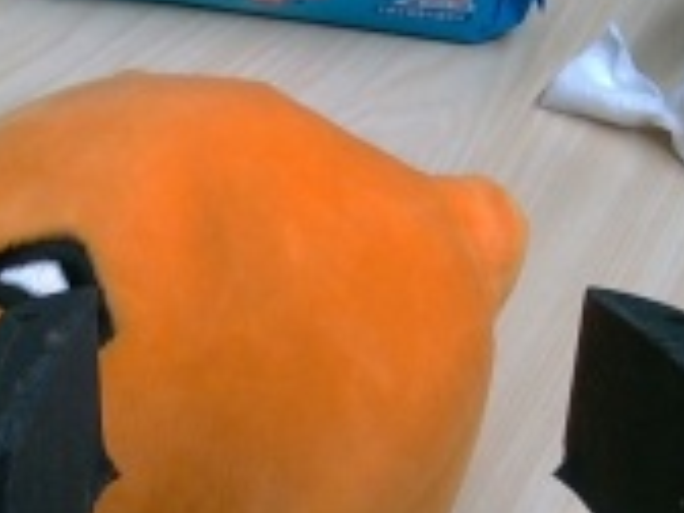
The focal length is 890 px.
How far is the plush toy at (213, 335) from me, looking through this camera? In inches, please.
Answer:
roughly 5.0 in
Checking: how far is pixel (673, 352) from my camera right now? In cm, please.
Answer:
roughly 8.8 cm
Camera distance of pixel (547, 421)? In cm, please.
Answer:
roughly 25.2 cm
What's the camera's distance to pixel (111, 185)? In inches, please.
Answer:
roughly 5.3 in
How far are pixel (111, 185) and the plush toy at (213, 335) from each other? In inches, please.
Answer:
roughly 1.1 in
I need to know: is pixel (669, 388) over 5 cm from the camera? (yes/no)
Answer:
yes
